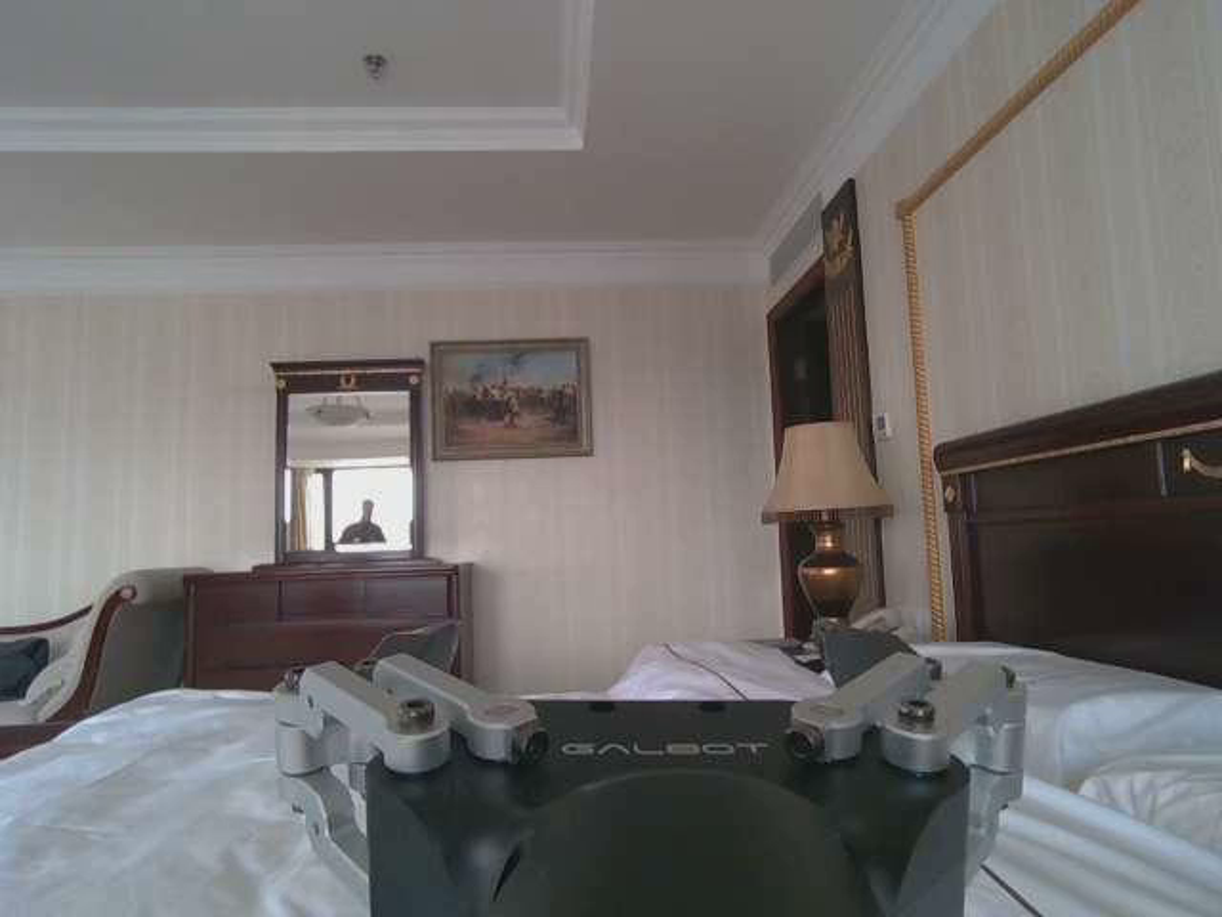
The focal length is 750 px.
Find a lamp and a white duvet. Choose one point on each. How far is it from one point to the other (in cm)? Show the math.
Lamp: at (825, 478), depth ≈ 242.5 cm
White duvet: at (149, 810), depth ≈ 97.3 cm
Offset in the image plane ≈ 138.0 cm
Depth offset = 242.5 - 97.3 = 145.2 cm
Total distance = √(offset in the image plane² + depth offset²) = √(138.0² + 145.2²) = 200.3 cm
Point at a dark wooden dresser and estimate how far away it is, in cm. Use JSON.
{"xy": [260, 621], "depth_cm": 314.0}
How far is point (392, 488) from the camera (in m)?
3.68
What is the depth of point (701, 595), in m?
3.76
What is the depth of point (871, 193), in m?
2.64
